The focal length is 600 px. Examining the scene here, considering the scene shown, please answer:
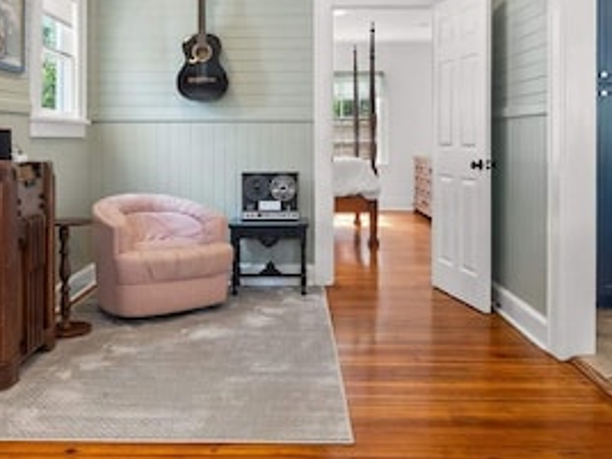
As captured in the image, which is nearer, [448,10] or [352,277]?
[448,10]

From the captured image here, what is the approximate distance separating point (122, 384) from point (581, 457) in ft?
6.13

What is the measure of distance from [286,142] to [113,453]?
286 cm

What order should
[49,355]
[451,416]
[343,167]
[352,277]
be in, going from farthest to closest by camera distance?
[343,167], [352,277], [49,355], [451,416]

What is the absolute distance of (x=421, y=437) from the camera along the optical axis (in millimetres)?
2415

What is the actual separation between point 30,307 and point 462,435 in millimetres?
2014

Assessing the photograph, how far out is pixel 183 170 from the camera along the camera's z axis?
4.65m

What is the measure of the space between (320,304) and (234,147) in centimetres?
140

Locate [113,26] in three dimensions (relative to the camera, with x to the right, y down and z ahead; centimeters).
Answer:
(-150, -159, 443)

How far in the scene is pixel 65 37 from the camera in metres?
4.14

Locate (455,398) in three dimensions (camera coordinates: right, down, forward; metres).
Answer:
(0.64, 0.70, 2.76)

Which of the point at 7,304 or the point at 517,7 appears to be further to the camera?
the point at 517,7

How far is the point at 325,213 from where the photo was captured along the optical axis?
4.65m

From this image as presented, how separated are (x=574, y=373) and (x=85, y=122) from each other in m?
3.47

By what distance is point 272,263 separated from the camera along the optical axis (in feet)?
15.5

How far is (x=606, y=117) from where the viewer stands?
12.9ft

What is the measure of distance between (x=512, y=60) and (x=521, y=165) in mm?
669

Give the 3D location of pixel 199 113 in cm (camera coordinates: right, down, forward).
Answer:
(-84, -93, 458)

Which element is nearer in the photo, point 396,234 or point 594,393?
point 594,393

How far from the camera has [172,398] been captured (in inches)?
106

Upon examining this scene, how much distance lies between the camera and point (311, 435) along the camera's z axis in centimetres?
241

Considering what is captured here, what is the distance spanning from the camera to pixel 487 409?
2663mm

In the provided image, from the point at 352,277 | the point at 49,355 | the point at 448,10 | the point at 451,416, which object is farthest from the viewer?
the point at 352,277
